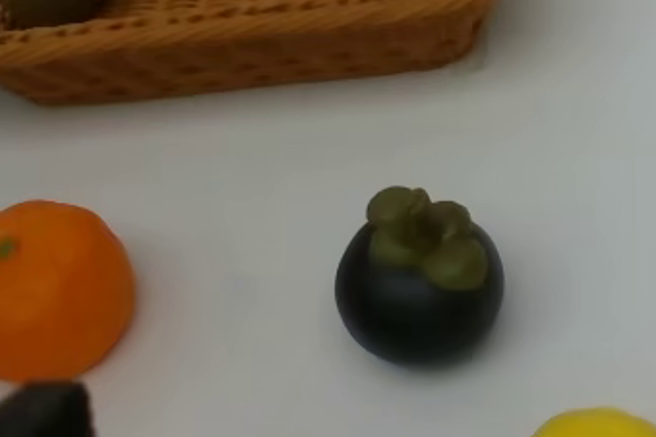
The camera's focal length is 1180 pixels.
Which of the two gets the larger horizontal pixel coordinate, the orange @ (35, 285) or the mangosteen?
the mangosteen
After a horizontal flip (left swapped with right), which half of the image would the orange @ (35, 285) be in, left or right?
right
